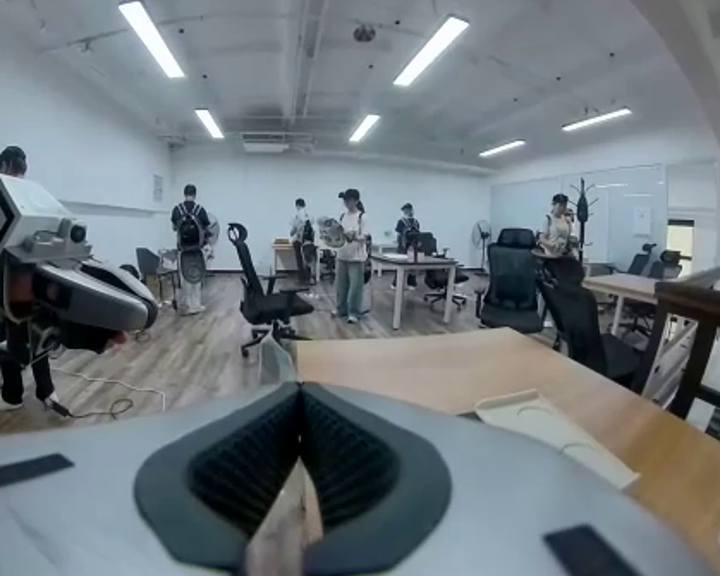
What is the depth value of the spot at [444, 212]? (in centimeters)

635.6

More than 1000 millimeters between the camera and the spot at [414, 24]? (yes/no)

yes

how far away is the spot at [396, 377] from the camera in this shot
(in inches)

26.0

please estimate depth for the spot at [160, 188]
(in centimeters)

391.0

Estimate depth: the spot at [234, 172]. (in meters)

4.654

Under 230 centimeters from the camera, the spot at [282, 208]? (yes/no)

no

